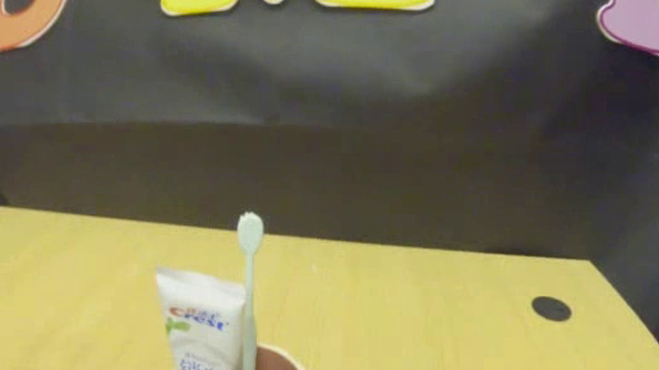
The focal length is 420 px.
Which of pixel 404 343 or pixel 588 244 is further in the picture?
pixel 588 244

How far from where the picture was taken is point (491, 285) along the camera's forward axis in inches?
18.94

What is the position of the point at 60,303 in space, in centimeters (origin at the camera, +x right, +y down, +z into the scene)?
(-30.1, 14.5, 37.1)

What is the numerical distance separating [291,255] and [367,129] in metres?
0.211

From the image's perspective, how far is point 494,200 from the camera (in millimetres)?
521

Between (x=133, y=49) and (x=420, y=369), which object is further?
(x=133, y=49)

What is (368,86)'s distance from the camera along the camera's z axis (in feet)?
1.570

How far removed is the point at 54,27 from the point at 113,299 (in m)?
0.480

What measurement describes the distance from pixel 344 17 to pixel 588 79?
12.40 inches

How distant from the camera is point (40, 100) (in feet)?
1.689

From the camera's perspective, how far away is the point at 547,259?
1.800 feet

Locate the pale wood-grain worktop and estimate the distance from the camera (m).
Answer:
[438,340], 0.377 m

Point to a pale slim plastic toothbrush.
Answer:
(248, 314)

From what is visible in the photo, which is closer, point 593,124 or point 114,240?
point 593,124

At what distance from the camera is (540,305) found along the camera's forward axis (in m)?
0.438

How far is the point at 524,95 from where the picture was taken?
45.2 centimetres

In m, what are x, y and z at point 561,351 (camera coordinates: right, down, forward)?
(0.259, 0.187, 0.354)

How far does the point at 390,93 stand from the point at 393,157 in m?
0.092

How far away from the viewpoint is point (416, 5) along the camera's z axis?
1.442 feet
